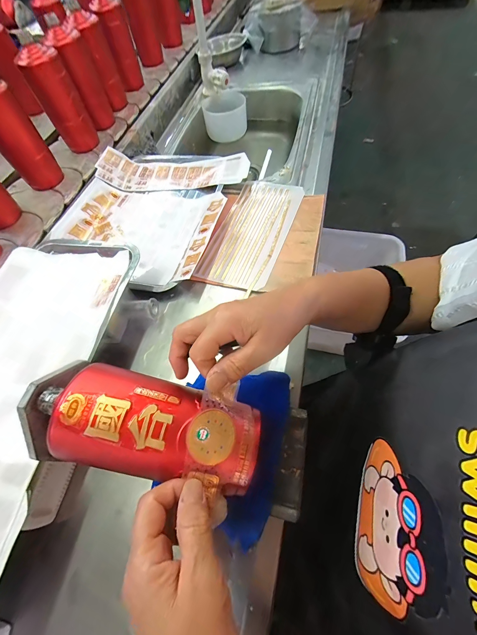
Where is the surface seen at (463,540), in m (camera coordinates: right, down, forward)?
(0.135, 0.134, 0.159)

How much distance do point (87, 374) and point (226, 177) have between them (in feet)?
1.507

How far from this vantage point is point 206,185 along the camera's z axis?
1.799 ft

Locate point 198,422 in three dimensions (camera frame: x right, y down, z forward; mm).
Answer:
(-32, 85, 214)

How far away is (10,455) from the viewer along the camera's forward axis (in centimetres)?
28.2

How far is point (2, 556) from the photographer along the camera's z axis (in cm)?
23.8

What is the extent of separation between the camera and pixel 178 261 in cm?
45.2

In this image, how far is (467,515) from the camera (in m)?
0.162

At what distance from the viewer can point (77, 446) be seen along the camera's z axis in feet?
0.694

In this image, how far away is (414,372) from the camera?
235 millimetres

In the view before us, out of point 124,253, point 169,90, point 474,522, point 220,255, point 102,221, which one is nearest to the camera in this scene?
point 474,522

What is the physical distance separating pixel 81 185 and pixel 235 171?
1.093 feet

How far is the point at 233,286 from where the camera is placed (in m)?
0.423

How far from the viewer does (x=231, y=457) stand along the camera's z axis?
212mm

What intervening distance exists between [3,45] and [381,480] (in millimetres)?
1129

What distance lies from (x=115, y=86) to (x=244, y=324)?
32.72 inches

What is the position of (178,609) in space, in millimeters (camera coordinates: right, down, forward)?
(-33, 161, 146)

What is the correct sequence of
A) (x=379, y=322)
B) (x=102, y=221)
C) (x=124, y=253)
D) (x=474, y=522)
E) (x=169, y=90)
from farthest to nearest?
(x=169, y=90) > (x=102, y=221) > (x=124, y=253) > (x=379, y=322) > (x=474, y=522)

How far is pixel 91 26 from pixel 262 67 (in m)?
0.514

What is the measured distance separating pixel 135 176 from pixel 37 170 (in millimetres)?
190

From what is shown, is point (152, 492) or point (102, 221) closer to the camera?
point (152, 492)
